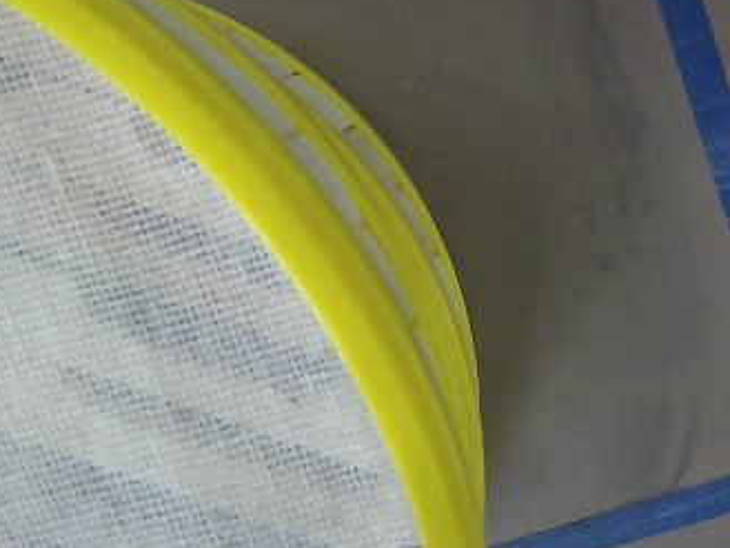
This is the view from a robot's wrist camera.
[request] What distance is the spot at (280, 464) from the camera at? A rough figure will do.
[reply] roughly 163 millimeters
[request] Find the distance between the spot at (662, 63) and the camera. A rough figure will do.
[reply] roughly 244 millimeters
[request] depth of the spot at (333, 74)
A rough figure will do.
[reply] roughly 252 millimeters
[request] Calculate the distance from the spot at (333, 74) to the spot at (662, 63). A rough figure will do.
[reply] roughly 80 millimeters
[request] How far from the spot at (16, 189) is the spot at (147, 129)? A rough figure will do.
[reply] roughly 24 millimeters
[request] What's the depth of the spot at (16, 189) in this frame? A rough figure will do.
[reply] roughly 159 millimeters
